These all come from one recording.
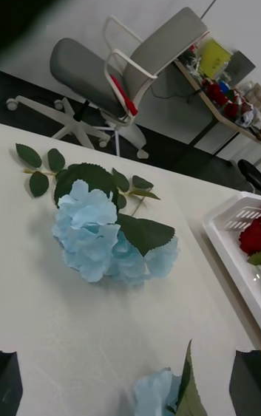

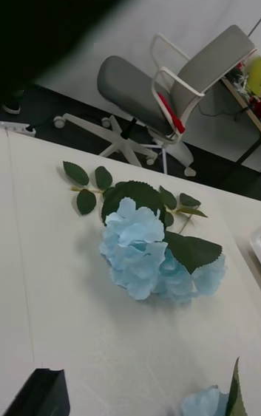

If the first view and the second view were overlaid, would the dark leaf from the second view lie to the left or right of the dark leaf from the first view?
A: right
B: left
A
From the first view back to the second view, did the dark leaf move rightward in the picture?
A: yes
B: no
A
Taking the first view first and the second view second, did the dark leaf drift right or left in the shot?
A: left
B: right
B
